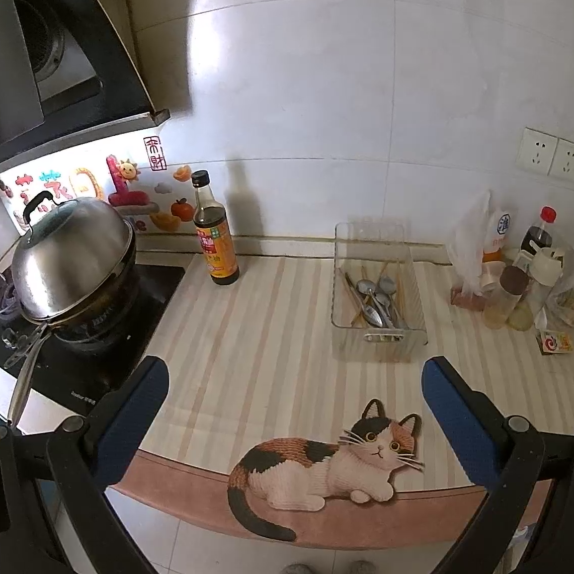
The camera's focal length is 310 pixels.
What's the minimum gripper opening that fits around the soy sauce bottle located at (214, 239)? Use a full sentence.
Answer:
To grasp the soy sauce bottle located at (214, 239), the gripper must open about 6.3 cm.
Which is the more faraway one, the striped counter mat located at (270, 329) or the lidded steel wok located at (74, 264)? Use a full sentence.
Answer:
Between the striped counter mat located at (270, 329) and the lidded steel wok located at (74, 264), the object deeper in the scene is the striped counter mat.
